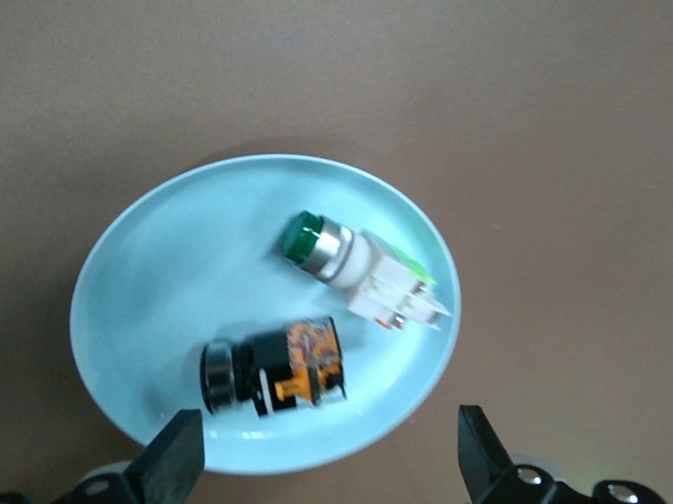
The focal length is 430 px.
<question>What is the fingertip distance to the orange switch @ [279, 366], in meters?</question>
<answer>0.050</answer>
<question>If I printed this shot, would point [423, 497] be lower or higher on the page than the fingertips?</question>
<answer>Lower.</answer>
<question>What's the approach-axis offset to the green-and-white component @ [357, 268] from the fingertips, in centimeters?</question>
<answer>3.5</answer>
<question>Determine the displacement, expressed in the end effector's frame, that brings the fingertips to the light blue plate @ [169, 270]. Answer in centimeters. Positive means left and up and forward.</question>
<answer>(+7.9, +5.1, +4.1)</answer>
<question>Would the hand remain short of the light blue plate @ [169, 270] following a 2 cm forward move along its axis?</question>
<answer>Yes.</answer>
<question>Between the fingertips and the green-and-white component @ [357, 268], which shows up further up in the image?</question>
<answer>The green-and-white component @ [357, 268].</answer>
